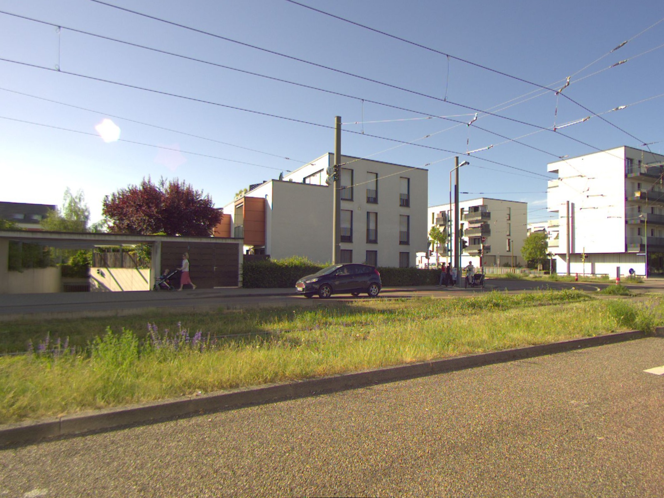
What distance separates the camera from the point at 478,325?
28.1 feet

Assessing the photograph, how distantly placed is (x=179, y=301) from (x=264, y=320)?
545 centimetres

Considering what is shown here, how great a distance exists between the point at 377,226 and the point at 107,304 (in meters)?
21.5

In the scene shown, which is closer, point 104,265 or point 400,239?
point 104,265

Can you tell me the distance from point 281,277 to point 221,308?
10956 millimetres

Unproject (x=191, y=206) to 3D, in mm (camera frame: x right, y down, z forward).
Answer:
(-9221, -2679, 27121)

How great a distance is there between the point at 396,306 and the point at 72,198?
53698 mm

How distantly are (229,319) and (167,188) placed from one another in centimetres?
2175

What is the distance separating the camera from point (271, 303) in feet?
43.3

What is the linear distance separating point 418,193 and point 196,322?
2705cm

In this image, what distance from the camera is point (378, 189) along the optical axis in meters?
31.5

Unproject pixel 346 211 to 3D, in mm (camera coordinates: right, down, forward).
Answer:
(1048, -2683, 30111)

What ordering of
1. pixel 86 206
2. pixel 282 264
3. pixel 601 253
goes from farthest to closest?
1. pixel 601 253
2. pixel 86 206
3. pixel 282 264

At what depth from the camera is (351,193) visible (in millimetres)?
30170

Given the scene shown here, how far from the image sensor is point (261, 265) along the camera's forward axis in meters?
22.6

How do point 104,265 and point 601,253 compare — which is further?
point 601,253

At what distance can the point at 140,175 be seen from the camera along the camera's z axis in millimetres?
27099

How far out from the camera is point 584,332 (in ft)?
23.6

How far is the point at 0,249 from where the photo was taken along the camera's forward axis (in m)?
19.3

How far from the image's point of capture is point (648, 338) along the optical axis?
291 inches

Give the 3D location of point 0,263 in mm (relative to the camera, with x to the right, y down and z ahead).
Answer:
(-15149, 632, 19142)

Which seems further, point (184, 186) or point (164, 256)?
point (184, 186)

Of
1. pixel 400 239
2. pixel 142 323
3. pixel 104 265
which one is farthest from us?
pixel 400 239
